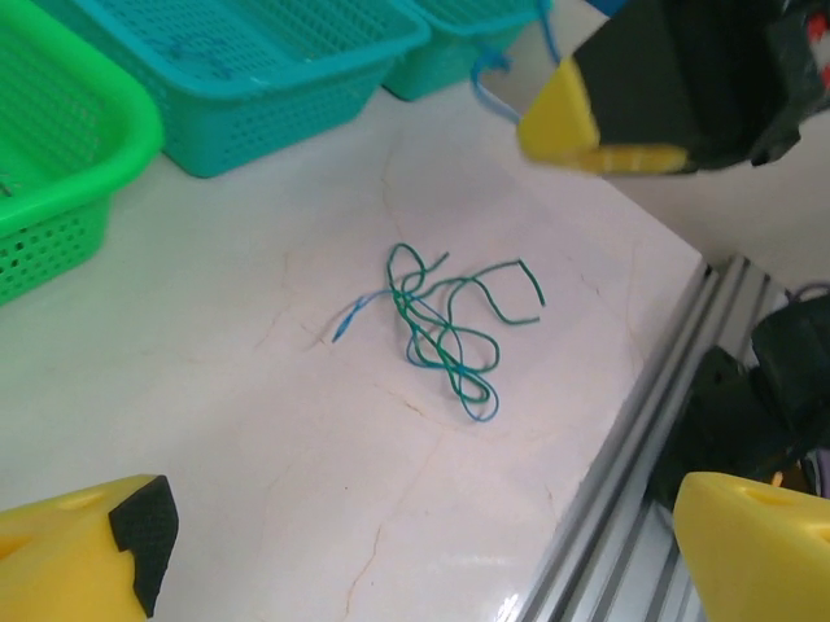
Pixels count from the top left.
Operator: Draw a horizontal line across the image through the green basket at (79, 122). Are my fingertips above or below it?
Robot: In the image, the fingertips are below the green basket at (79, 122).
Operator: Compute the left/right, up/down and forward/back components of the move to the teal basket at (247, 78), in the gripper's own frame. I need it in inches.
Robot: It's 4.2 inches left, 2.6 inches up and 10.7 inches forward.
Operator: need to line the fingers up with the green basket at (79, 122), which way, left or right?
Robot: Going by the photo, left.
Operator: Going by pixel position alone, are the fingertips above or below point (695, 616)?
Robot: In the frame, the fingertips are above point (695, 616).
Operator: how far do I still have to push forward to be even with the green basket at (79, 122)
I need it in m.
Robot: I'd say 0.250 metres.
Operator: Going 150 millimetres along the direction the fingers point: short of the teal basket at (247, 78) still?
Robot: Yes
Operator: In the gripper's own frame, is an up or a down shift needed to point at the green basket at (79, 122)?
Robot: You'd move up.
